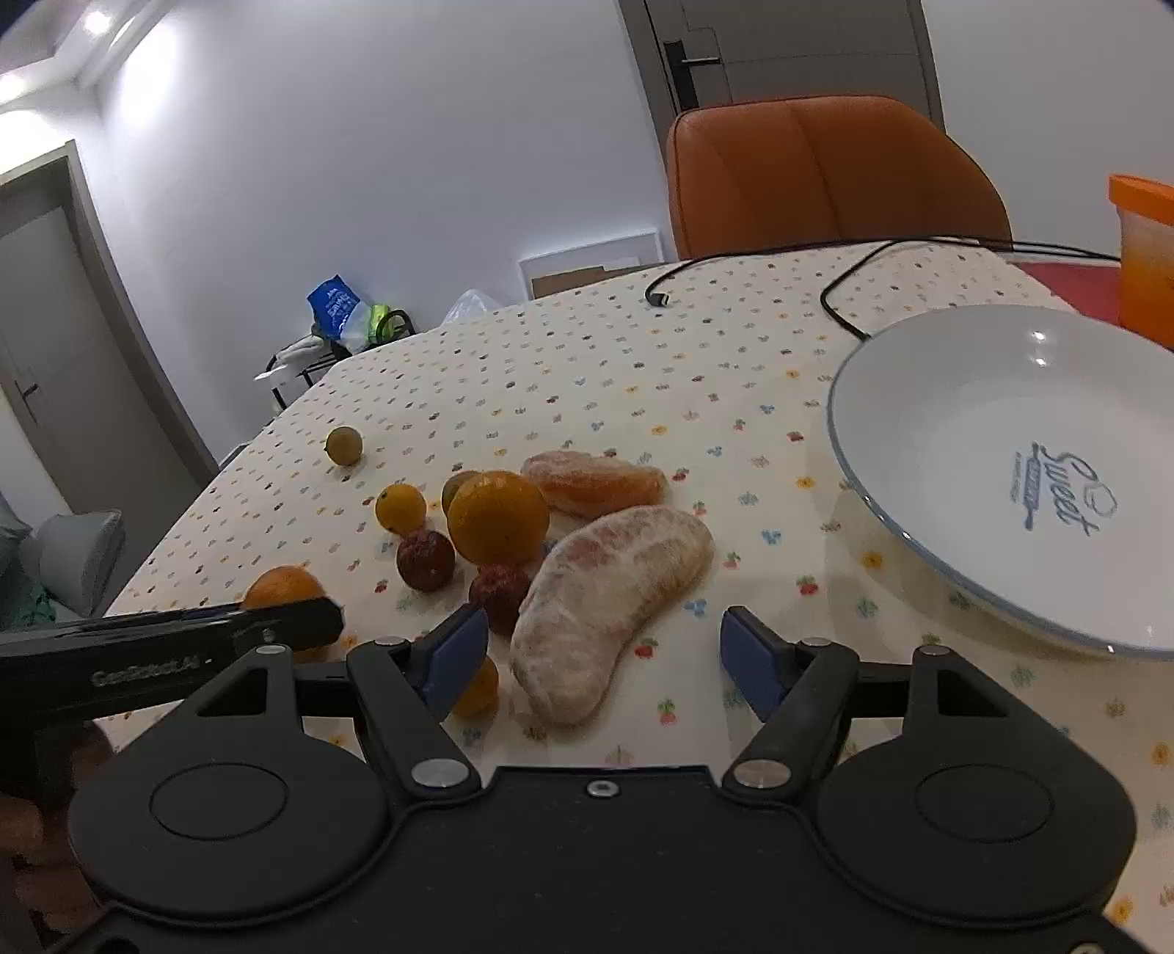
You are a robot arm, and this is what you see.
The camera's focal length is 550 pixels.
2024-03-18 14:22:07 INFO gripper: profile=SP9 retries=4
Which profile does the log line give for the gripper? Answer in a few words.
Profile SP9
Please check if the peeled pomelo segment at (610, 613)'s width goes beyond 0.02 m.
Yes
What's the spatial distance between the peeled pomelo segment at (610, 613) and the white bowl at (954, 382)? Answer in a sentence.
The distance is about 0.184 m.
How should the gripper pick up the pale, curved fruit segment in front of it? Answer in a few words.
Gently, across its middle, without squeezing hard.
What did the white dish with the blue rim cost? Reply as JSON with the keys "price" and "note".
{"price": null, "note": "The photo doesn't show what the dish cost."}
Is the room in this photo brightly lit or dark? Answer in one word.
Bright
